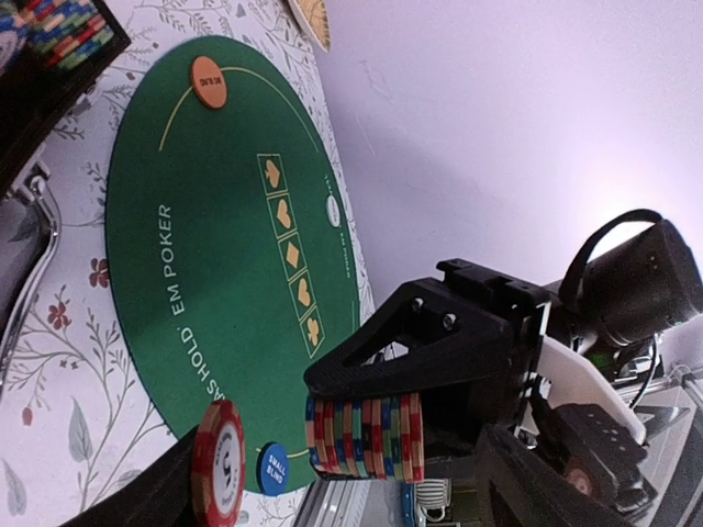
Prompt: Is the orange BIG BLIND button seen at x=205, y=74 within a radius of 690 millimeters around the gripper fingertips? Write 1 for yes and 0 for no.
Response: 1

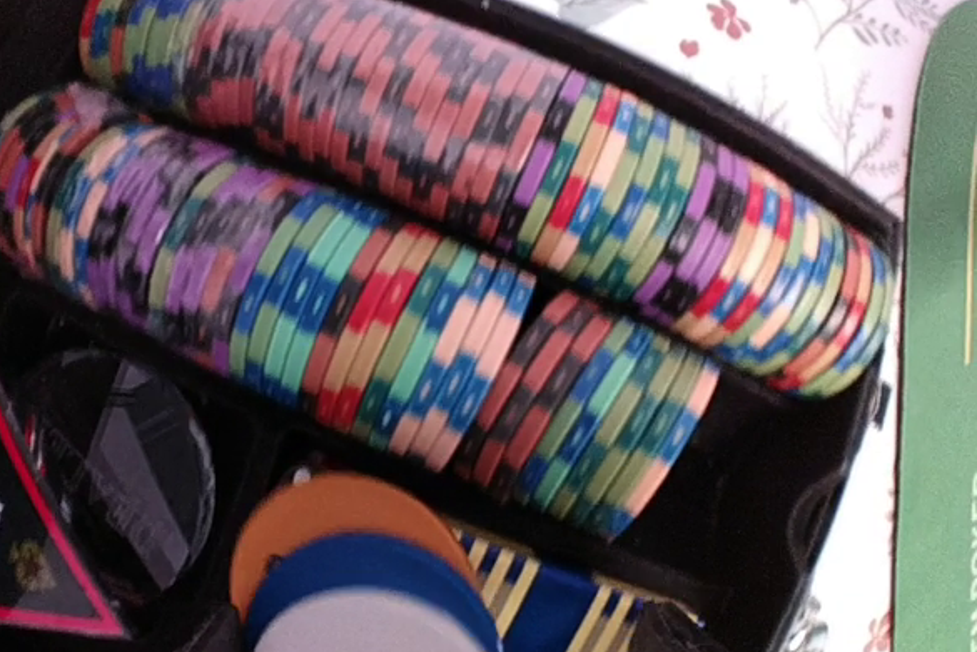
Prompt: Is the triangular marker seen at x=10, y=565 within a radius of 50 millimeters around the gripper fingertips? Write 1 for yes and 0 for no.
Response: 0

